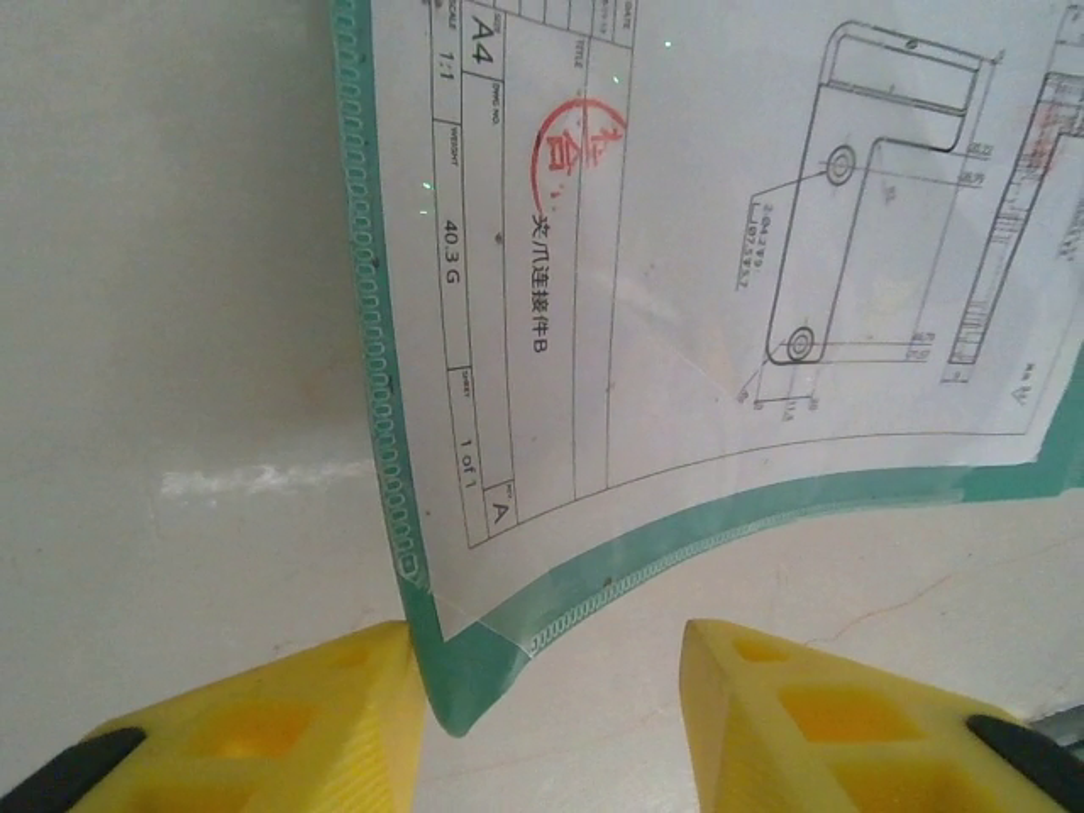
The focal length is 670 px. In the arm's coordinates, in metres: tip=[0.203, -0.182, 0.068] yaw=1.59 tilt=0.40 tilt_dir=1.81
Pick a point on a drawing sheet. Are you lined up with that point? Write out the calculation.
Drawing sheet: pixel (720, 249)
Spot straight below the gripper: (470, 517)
Offset right in the image ≈ 0.061 m
Offset up in the image ≈ 0.046 m
Image right, in the arm's axes = (cos(yaw), sin(yaw)) = (cos(1.59), sin(1.59)) = (-0.019, 1.000)
Image up, in the arm's axes = (-sin(yaw), cos(yaw)) = (-1.000, -0.019)
Move = offset right × image right + offset up × image up = 0.061 × (-0.019, 1.000) + 0.046 × (-1.000, -0.019) = (-0.047, 0.060) m
Target = tip + move = (0.203, -0.182) + (-0.047, 0.060) = (0.156, -0.122) m
Distance to move = √((-0.047)² + 0.060²) = 0.076 m
Lined up (within 0.02 m)? 0.076 ≥ 0.02, so no
